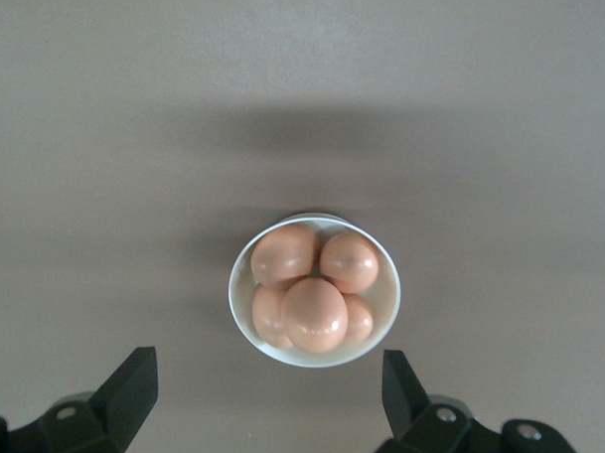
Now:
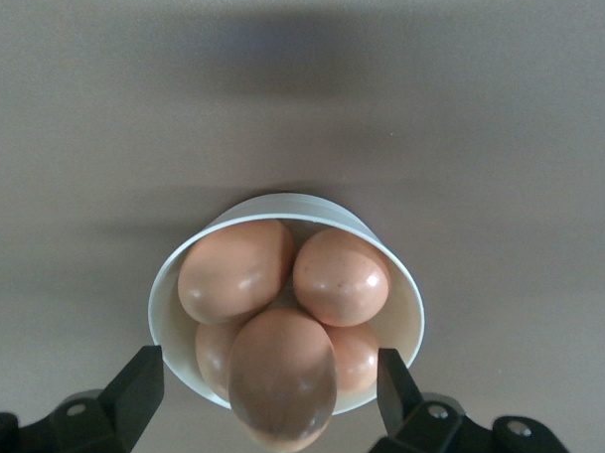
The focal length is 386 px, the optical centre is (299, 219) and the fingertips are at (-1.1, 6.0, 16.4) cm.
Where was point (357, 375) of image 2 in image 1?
[357, 328]
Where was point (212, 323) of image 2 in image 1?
[271, 285]
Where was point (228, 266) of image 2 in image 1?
[283, 250]
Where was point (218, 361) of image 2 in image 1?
[268, 316]
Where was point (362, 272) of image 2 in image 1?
[363, 256]
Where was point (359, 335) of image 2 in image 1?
[359, 301]
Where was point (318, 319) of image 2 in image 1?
[335, 285]
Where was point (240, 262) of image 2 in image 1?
[290, 248]
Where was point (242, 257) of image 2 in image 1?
[291, 245]
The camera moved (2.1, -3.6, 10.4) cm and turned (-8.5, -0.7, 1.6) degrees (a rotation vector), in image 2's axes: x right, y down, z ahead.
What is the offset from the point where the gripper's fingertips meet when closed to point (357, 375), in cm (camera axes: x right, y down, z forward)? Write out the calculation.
Match in image 1: (357, 328)
Lens distortion: small
With the camera's turn undone = (357, 328) rotated by (8.5, 0.7, -1.6) degrees = (362, 267)
Disparity in y = 267 - 375 = -108 px
Pixels from centre = 267 - 219 = 48 px
Depth = (focal length * move down - pixels from centre * move ahead) / disparity = (386 * (-3.6) - 48 * 10.4) / (-108) = (-1389.6 - 499.2) / (-108) = -1888.8 / (-108) = 17.5 cm
Right of the camera = (x - centre x) * depth / focal length = (357 - 299) * 17.5 / 386 = 2.6 cm
Down from the camera = (y - centre y) * depth / focal length = (375 - 219) * 17.5 / 386 = 7.1 cm
From the fingertips = (right, down, depth) - fingertips = (2.6, 7.1, 17.5) - (-1.1, 6.0, 16.4) = (3.7, 1.1, 1.1) cm
If I closed now, would that point be between the fingertips? maybe
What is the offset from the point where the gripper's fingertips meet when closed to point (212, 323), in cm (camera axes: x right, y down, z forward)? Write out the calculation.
Match in image 1: (271, 285)
Lens distortion: small
With the camera's turn undone = (271, 285) rotated by (8.5, 0.7, -1.6) degrees = (277, 228)
Disparity in y = 228 - 323 = -95 px
Pixels from centre = 228 - 219 = 9 px
Depth = (focal length * move down - pixels from centre * move ahead) / disparity = (386 * (-3.6) - 9 * 10.4) / (-95) = (-1389.6 - 93.6) / (-95) = -1483.2 / (-95) = 15.6 cm
Right of the camera = (x - centre x) * depth / focal length = (212 - 299) * 15.6 / 386 = -3.5 cm
Down from the camera = (y - centre y) * depth / focal length = (323 - 219) * 15.6 / 386 = 4.2 cm
From the fingertips = (right, down, depth) - fingertips = (-3.5, 4.2, 15.6) - (-1.1, 6.0, 16.4) = (-2.4, -1.8, -0.8) cm
If I closed now, would that point be between the fingertips? no
